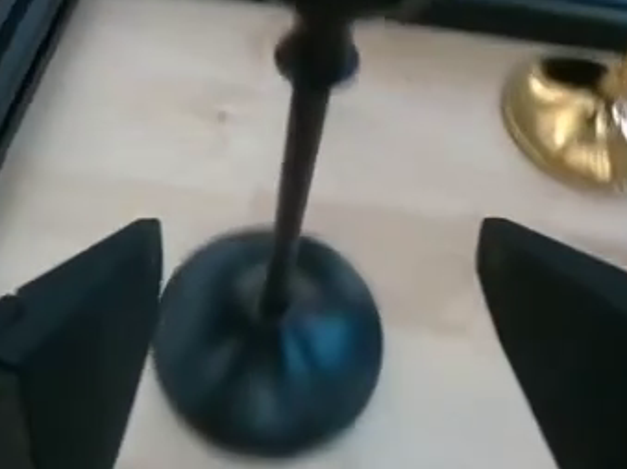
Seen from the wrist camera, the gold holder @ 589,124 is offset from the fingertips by 11.5 cm right.
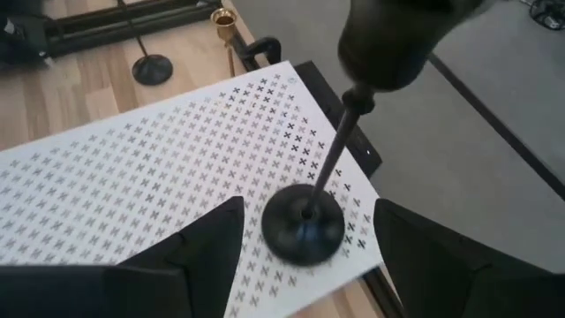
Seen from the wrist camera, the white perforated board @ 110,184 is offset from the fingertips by 16.1 cm left.
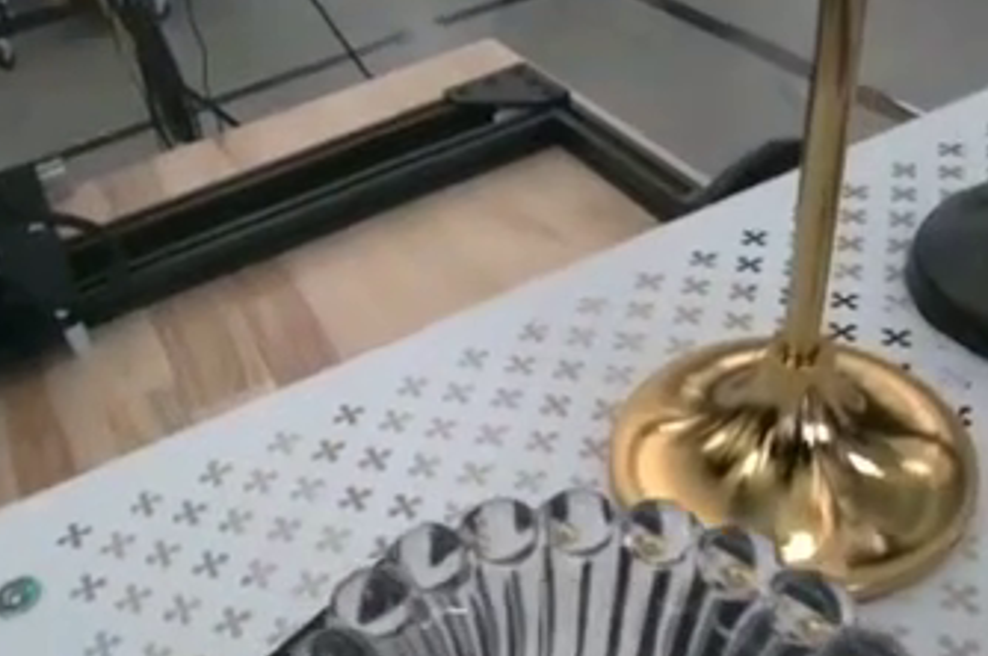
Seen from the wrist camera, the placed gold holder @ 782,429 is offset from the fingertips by 4.9 cm right.
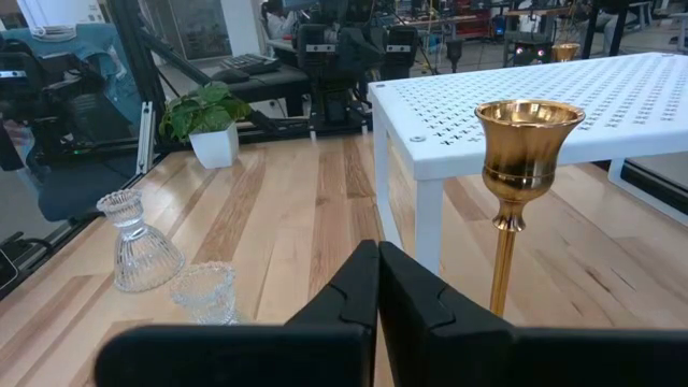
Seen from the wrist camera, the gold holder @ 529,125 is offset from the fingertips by 4.9 cm right.
